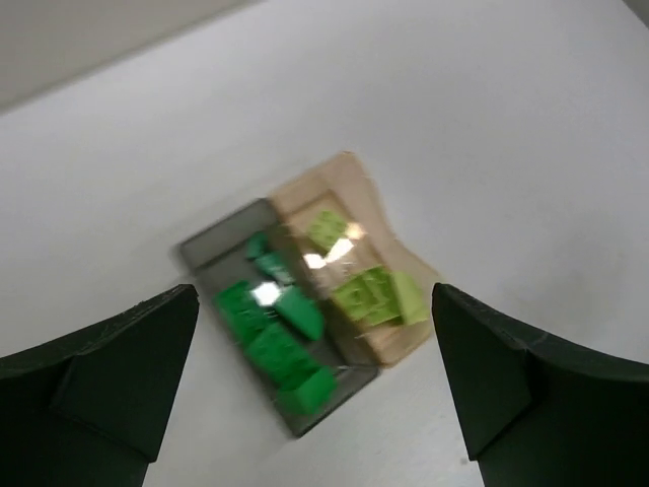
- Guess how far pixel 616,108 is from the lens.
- ~483 mm.
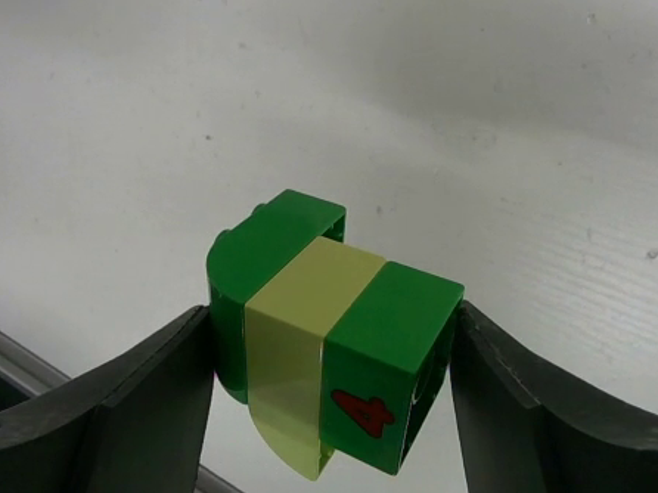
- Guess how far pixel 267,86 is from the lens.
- ~253 mm.
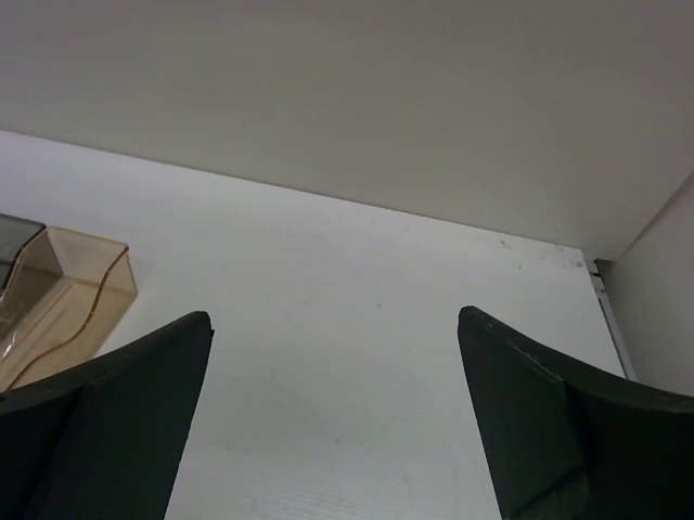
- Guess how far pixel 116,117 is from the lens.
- ~541 mm.
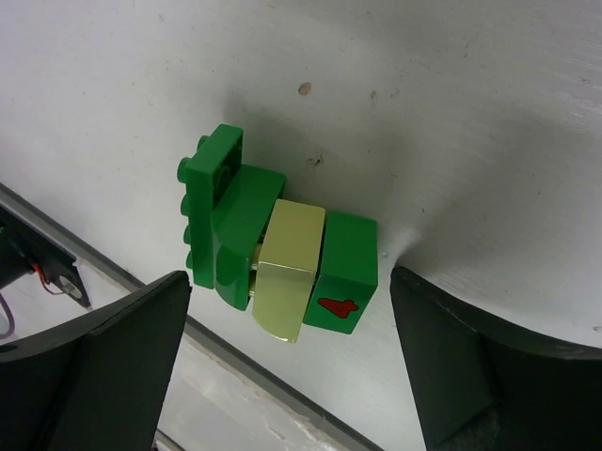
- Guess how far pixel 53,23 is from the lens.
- ~172 mm.
